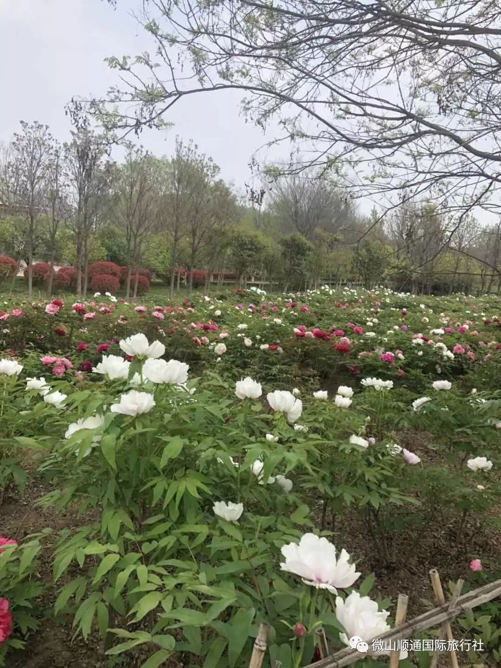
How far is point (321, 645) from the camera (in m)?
0.73
